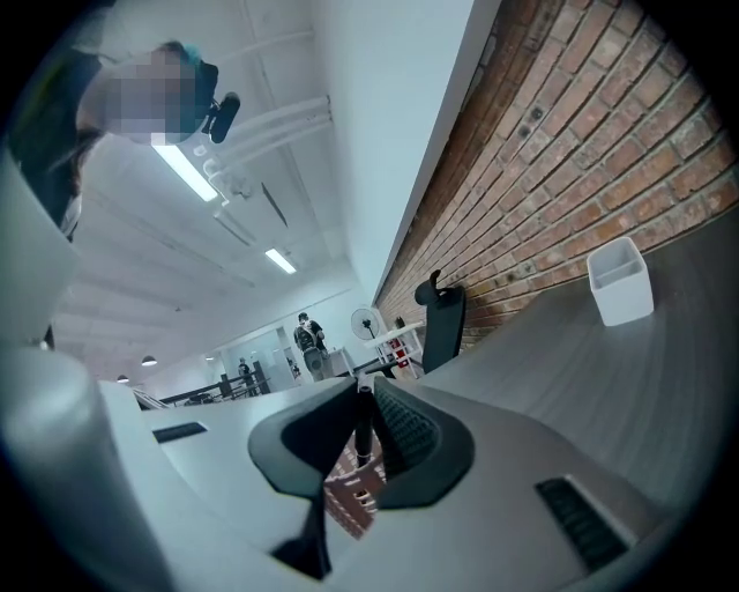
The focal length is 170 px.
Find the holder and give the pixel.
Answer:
(350, 495)

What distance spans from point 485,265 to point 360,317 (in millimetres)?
3859

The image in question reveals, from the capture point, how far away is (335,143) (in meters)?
1.53

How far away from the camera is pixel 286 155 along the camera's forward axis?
71.87 inches

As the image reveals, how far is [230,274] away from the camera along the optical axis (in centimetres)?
387.9

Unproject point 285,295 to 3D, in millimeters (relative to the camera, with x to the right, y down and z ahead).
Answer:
(-2511, 76, 4939)

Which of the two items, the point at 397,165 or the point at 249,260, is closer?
the point at 397,165

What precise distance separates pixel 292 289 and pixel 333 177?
357.4 centimetres

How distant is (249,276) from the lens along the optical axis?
4.43 metres

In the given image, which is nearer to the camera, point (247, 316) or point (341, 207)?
point (341, 207)

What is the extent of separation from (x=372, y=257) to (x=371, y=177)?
3.662 feet

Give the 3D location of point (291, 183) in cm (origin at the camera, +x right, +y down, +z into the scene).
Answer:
(-119.6, -168.7, 229.3)

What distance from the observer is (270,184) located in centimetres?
213.7

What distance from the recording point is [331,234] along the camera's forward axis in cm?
382.8

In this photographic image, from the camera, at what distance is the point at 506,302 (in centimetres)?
68.5

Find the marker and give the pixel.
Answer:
[361, 438]

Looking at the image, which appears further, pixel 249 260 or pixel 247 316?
pixel 247 316

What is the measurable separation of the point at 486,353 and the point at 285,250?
392.5cm

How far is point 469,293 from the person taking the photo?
930 mm
